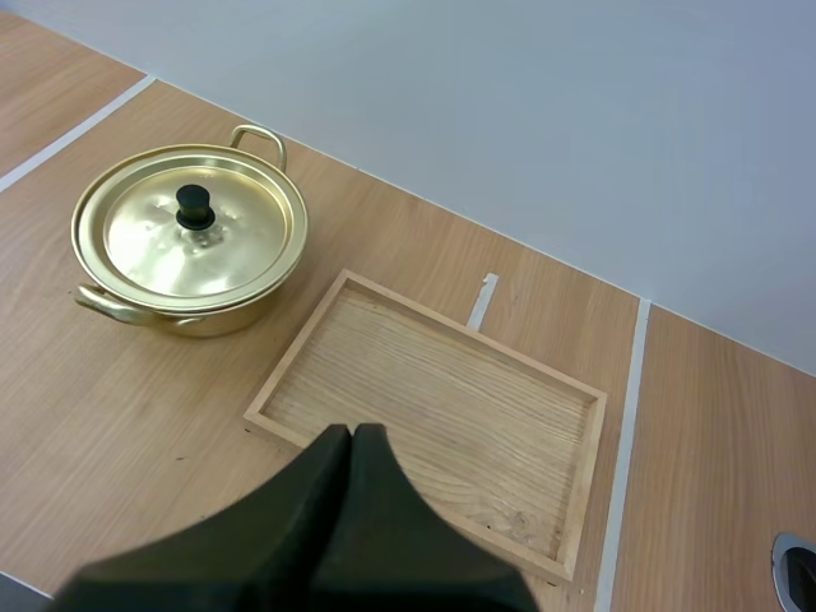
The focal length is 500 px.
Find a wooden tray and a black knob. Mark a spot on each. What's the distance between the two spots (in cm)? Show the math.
Wooden tray: at (494, 434), depth ≈ 40.6 cm
Black knob: at (194, 216), depth ≈ 36.2 cm
Gap across the image ≈ 28.5 cm
Depth gap = 40.6 − 36.2 = 4.4 cm
Distance = √(gap across the image² + depth gap²) = √(28.5² + 4.4²) = 28.8 cm
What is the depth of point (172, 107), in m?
0.542
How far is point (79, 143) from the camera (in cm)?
48.9
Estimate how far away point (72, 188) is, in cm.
45.9
